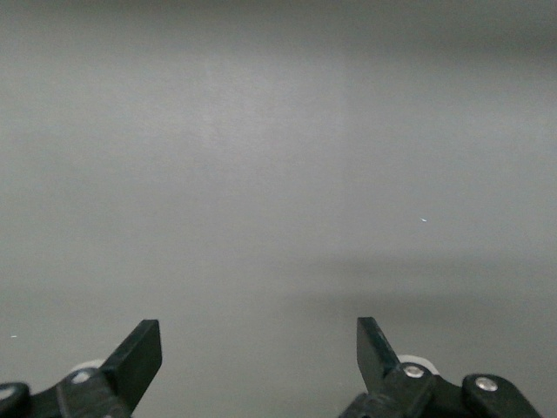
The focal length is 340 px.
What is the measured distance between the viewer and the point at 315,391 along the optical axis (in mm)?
561

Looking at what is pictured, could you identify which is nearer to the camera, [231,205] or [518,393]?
[518,393]

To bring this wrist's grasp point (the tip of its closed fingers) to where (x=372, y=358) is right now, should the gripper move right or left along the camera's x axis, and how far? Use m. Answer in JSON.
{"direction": "right", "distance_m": 0.044}

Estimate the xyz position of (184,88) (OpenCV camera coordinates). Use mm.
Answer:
(-150, -192, 520)

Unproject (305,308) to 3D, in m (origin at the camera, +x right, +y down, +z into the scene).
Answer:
(0.039, 0.155, 0.547)

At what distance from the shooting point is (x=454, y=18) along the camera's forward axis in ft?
1.589

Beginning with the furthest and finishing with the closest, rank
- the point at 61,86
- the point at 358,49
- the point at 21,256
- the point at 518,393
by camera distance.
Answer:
the point at 21,256, the point at 61,86, the point at 358,49, the point at 518,393

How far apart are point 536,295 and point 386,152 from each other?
0.324 meters

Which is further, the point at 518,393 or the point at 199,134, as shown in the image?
the point at 199,134

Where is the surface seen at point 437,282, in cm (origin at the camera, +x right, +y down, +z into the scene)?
(24.6, 11.0, 52.8)

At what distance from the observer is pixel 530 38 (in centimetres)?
48.1

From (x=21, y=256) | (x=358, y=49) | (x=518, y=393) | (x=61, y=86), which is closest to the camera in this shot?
(x=518, y=393)

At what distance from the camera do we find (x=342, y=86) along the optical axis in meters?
0.505

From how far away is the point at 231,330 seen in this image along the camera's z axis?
22.00 inches

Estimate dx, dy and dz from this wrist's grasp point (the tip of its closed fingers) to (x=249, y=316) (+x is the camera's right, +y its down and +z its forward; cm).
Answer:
(-4.2, 10.8, 39.0)

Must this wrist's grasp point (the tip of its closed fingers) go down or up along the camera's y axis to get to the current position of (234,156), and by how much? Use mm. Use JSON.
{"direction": "up", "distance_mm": 150}

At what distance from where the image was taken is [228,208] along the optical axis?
1.758ft

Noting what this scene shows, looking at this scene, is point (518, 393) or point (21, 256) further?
point (21, 256)

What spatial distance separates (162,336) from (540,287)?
0.614 metres

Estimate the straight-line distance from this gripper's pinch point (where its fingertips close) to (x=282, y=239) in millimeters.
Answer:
373

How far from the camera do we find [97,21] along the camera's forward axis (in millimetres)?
517

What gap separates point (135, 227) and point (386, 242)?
40.5 cm

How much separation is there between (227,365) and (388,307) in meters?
0.284

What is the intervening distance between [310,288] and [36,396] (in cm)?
45.9

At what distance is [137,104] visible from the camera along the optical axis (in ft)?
1.729

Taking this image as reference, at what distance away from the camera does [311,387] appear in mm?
561

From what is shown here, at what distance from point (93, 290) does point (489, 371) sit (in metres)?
0.666
